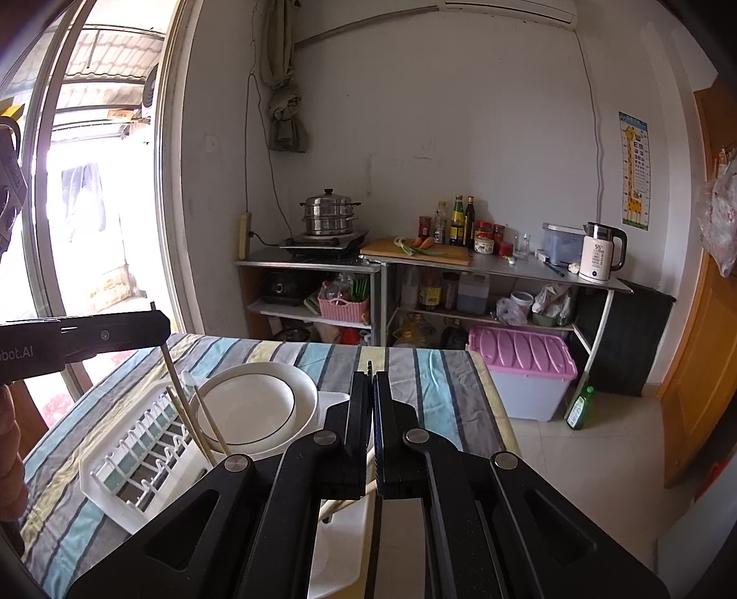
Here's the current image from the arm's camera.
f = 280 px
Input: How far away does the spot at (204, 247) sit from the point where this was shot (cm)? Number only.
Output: 109.0
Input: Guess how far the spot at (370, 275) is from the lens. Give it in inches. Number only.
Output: 44.9
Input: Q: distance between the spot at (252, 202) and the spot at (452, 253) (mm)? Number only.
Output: 1018
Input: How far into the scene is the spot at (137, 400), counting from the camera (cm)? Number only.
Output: 33.6
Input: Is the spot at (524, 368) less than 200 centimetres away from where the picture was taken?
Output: yep
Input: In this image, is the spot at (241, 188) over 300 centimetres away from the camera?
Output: nope
